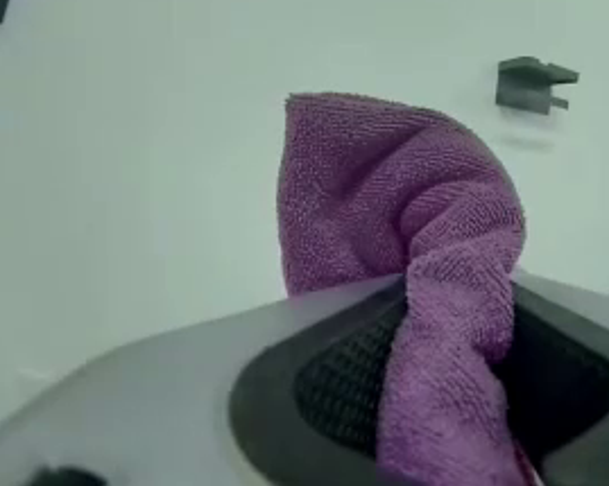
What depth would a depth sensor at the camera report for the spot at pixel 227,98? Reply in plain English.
The spot at pixel 227,98 sits about 0.555m away.

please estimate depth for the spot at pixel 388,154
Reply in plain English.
Around 0.104m.

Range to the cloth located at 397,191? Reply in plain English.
About 0.107m.

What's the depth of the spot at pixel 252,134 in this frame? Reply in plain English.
It's roughly 0.576m from the lens.

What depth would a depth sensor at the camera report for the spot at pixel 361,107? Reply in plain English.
The depth is 0.101m.

